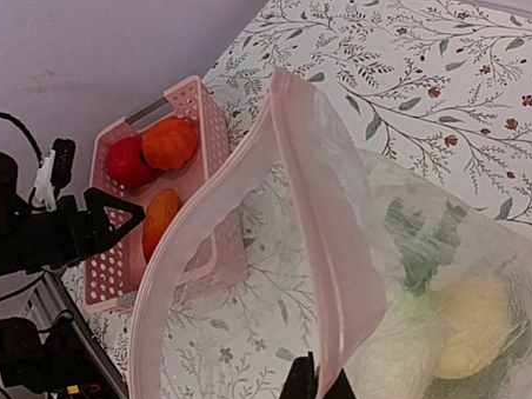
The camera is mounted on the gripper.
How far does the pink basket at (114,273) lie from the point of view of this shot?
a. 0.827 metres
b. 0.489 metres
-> b
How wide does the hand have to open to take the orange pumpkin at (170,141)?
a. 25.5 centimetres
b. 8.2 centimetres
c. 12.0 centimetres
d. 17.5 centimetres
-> b
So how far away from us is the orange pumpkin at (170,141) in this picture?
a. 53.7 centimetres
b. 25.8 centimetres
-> a
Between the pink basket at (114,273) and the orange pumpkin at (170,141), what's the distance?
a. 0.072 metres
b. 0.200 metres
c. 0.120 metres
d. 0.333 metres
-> b
